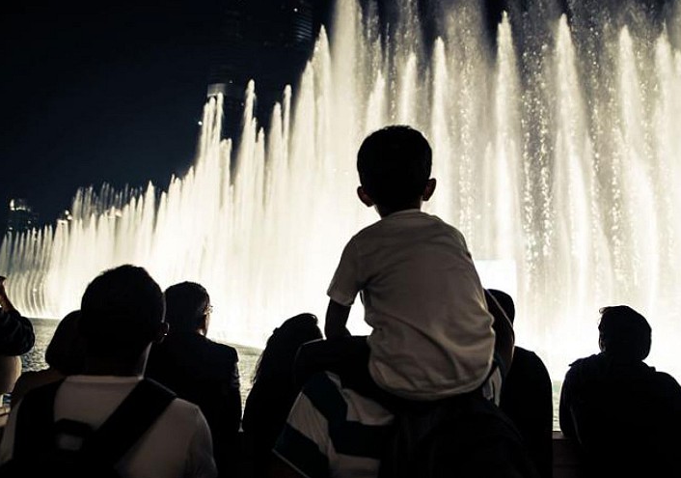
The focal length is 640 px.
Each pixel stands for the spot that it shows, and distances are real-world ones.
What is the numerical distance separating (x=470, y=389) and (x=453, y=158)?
18.9 m

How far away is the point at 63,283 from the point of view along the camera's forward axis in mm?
39689

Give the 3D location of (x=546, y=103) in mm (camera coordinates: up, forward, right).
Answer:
(4286, 20185, 6535)

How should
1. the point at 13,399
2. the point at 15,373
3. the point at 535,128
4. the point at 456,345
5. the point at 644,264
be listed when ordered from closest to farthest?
the point at 456,345
the point at 13,399
the point at 15,373
the point at 644,264
the point at 535,128

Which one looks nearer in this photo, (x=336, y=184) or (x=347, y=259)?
(x=347, y=259)

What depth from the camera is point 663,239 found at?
17391 mm

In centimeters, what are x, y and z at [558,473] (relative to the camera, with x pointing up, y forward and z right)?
(-129, 349, 120)

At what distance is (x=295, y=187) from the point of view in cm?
2148

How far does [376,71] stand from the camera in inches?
822

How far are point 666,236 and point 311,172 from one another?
35.4 ft

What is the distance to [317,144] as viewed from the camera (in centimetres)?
2097

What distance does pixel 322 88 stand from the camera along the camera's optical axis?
21.1 metres

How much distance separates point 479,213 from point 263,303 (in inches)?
312

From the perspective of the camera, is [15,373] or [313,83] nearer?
[15,373]

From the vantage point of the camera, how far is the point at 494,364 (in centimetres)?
183

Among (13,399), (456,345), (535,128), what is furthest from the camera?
(535,128)

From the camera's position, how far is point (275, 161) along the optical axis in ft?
73.7

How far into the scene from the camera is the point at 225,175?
84.9ft

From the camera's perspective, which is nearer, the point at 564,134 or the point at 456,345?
the point at 456,345

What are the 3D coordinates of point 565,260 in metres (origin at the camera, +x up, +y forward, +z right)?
(-0.63, 19.02, 6.73)

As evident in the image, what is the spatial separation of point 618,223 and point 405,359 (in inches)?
742

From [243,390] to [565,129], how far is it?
13515 mm

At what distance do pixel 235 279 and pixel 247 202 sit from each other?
289 cm
